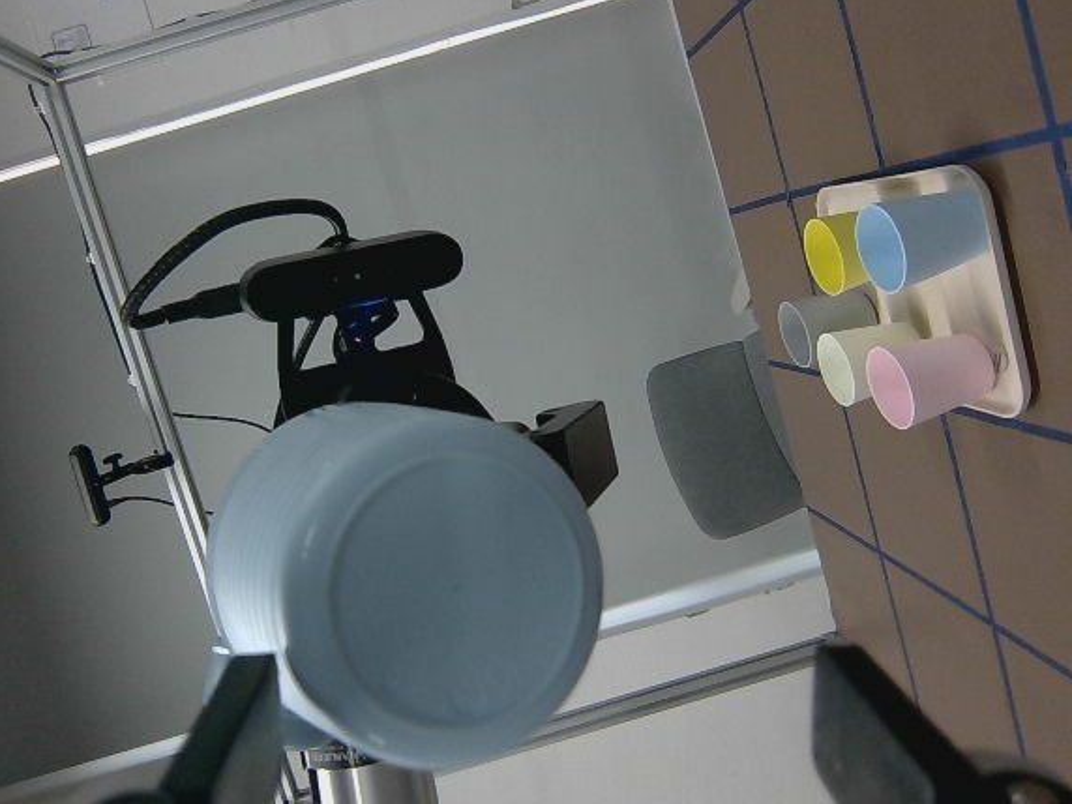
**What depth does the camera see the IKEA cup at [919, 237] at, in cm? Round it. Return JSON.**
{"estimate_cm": 69}

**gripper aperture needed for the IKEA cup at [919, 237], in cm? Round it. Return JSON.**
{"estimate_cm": 7}

